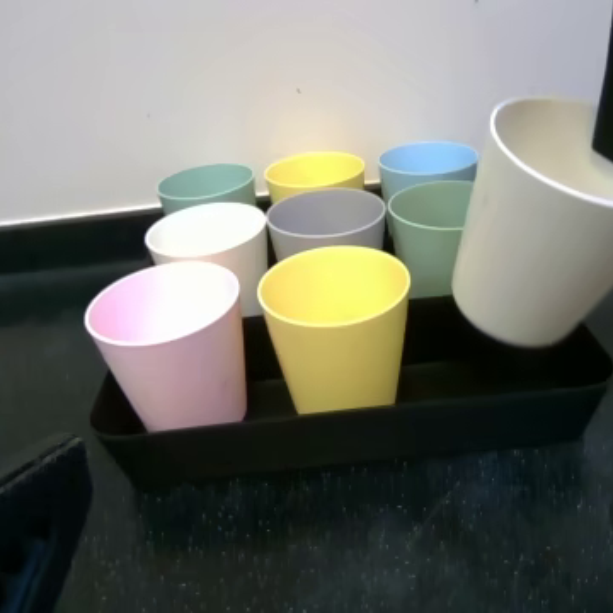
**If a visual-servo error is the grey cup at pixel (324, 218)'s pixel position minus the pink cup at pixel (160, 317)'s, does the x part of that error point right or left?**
right

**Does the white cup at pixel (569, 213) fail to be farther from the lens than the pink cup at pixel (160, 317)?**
yes

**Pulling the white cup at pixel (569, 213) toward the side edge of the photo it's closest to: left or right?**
right

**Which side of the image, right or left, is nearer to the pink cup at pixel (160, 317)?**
left

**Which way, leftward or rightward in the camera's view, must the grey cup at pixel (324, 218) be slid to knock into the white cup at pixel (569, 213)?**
rightward

